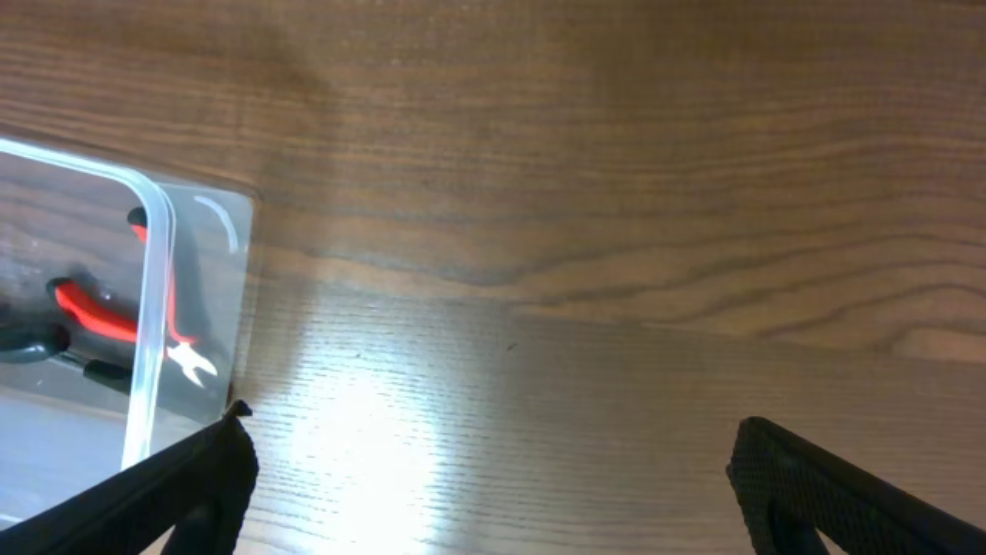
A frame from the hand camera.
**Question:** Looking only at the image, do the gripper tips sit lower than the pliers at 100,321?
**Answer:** yes

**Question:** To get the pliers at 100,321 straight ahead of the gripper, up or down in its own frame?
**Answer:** down

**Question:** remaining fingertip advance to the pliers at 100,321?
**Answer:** 0.187 m

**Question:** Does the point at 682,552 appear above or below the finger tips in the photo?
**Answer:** below

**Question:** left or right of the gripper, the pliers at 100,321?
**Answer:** left

